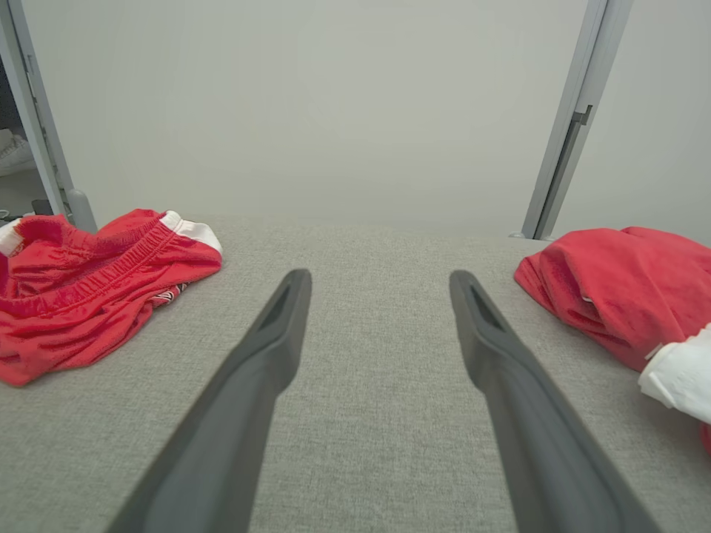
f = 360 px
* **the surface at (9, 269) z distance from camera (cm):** 27.9
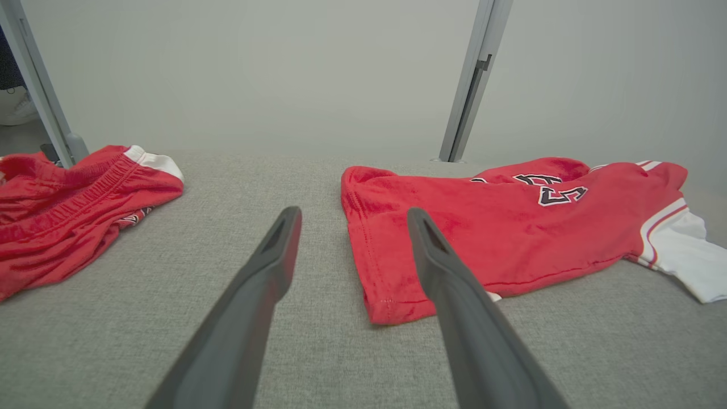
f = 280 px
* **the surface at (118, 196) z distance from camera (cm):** 26.3
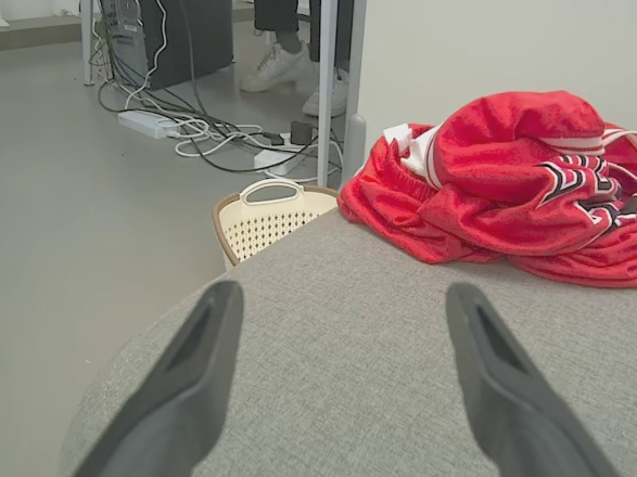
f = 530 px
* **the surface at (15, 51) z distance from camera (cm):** 267.5
